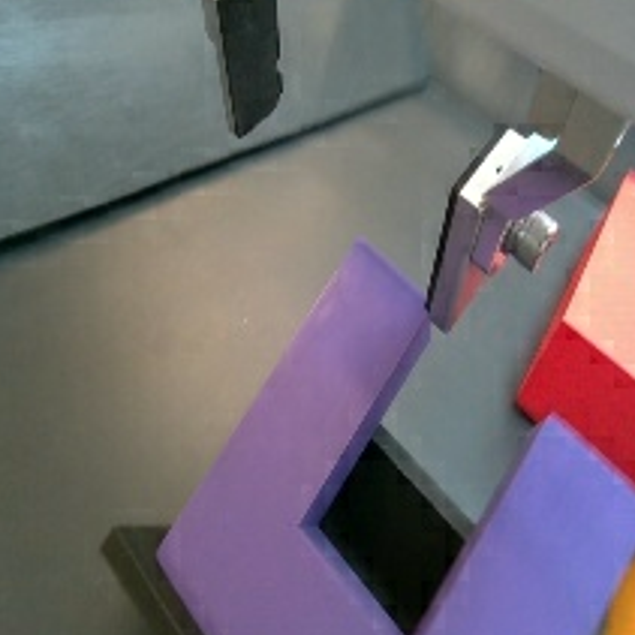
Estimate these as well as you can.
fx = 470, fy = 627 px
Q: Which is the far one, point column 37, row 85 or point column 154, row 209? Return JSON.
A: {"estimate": "point column 154, row 209"}
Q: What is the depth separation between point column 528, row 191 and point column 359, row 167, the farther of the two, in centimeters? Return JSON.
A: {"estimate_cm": 30.0}
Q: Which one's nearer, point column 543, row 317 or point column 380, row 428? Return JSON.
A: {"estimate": "point column 380, row 428"}
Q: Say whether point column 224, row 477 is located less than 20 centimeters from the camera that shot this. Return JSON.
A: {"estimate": true}
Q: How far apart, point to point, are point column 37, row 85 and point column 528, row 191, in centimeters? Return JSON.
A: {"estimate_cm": 25.8}
